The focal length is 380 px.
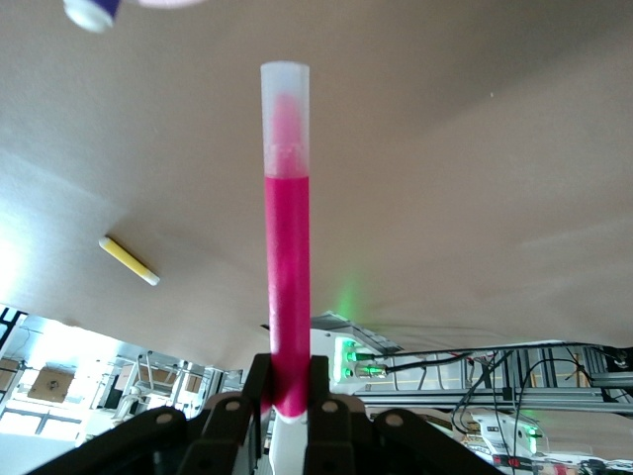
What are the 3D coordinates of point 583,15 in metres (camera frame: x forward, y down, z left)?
(0.208, -0.123, -0.145)

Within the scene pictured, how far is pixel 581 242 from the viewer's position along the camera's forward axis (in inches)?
15.21

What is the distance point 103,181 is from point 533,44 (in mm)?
413

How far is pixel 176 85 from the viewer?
29.0 centimetres

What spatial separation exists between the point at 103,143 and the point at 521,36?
1.159 ft

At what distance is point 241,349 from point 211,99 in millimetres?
813

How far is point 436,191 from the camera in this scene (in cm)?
35.1

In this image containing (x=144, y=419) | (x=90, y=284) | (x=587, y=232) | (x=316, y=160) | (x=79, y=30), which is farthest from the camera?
(x=90, y=284)

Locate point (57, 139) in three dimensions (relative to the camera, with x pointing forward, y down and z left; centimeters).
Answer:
(36.4, -9.6, 25.1)

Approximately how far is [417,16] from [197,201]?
11.53 inches

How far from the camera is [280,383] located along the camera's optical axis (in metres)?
0.142

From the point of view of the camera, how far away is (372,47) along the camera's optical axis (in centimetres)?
24.1

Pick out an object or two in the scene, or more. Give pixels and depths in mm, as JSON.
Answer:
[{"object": "pink pen", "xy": [287, 237], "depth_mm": 127}]

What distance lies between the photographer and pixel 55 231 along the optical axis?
538mm

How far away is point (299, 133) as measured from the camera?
11.9 cm

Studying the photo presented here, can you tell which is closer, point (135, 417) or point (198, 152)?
point (135, 417)

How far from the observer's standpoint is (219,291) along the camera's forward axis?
65.2 cm

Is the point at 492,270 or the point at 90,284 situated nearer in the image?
the point at 492,270
